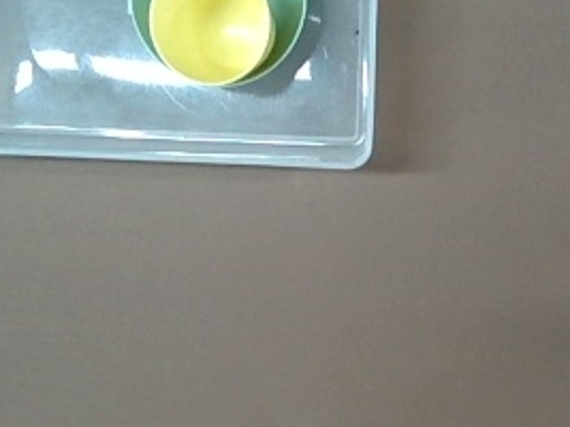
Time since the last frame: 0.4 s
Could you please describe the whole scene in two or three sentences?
A clear plastic tray or lid sits at the upper left on a plain brownish surface. On it, a round yellow container rests inside a green one, both partly cut off by the top edge of the photo. The rest of the surface is empty.
Report the depth value at the point at column 7, row 48.
65.0 centimetres.
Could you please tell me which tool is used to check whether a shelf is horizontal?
A spirit level
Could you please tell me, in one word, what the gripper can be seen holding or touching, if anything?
Nothing
Camera distance of the cup at column 210, row 24?
56.2 centimetres.
how far apart the cup at column 210, row 24 and the point at column 274, row 60
5.2 centimetres.
Distance of the point at column 274, row 60 from the lens?
58.8 centimetres.
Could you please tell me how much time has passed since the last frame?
0.4 seconds
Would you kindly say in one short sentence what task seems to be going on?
No action is visible, so the task can't be told from this photo.
